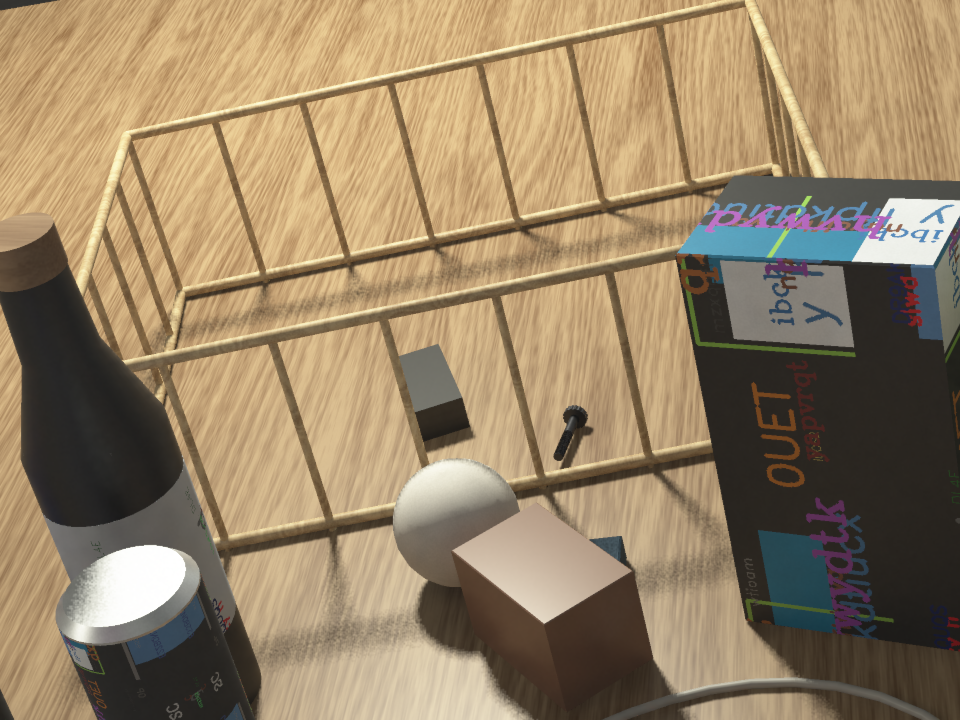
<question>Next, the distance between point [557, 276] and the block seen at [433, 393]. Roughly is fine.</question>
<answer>I'd say 14 centimetres.</answer>
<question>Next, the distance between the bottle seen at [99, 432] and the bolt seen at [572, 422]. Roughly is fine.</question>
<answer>I'd say 27 centimetres.</answer>
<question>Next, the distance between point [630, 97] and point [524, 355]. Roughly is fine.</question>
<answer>I'd say 31 centimetres.</answer>
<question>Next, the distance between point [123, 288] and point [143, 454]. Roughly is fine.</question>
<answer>I'd say 30 centimetres.</answer>
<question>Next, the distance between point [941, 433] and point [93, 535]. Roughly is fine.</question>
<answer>I'd say 33 centimetres.</answer>
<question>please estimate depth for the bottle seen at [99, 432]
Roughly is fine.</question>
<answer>Depth: 75 centimetres.</answer>
